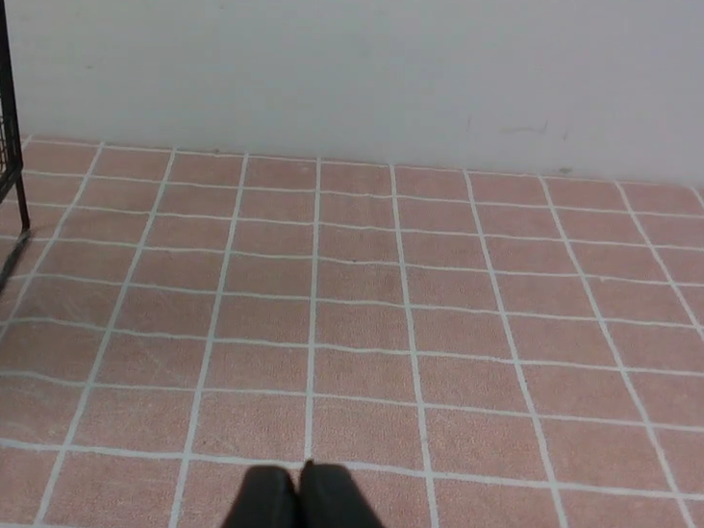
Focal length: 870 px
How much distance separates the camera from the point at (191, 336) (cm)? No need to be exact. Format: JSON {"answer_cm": 41}
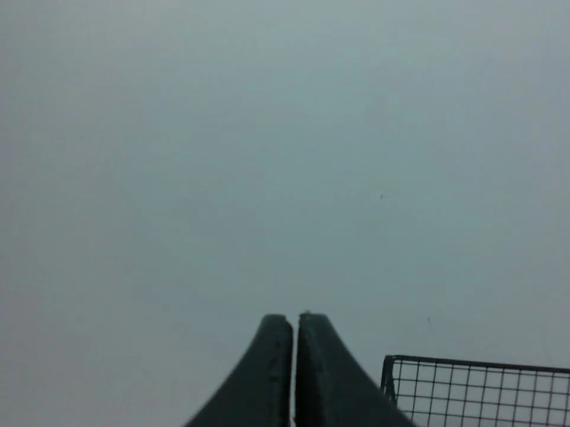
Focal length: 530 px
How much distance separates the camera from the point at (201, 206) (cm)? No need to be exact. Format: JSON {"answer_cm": 53}
